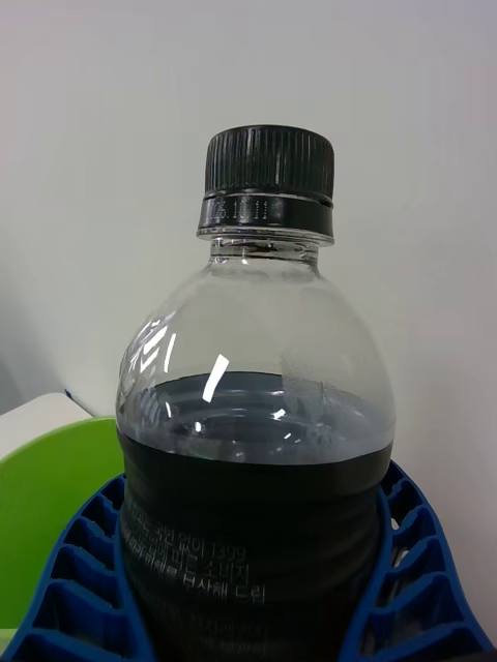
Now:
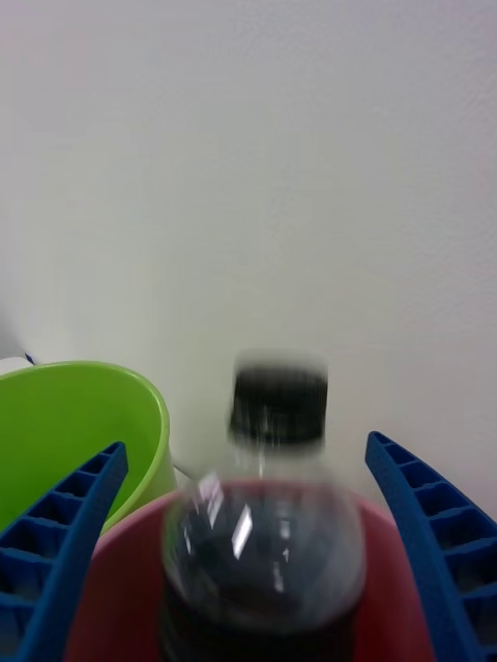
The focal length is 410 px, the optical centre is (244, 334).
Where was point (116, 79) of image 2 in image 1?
[159, 176]
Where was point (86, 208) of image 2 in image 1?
[129, 273]
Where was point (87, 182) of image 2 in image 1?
[131, 253]
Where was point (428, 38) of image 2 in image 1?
[412, 176]
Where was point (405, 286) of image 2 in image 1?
[405, 362]
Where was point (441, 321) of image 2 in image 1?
[437, 393]
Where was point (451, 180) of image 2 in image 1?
[439, 282]
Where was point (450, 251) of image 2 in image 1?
[441, 338]
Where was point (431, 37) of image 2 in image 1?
[415, 176]
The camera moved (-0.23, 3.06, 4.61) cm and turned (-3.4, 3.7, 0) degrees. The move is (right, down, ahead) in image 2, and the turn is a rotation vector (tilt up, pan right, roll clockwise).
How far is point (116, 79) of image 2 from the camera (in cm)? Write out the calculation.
Same point in image 1: (159, 176)
Lens distortion: too large to triangulate
Depth ≈ 30.6 cm
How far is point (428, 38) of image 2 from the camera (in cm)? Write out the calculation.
Same point in image 1: (412, 176)
Lens distortion: too large to triangulate
Depth ≈ 17.9 cm
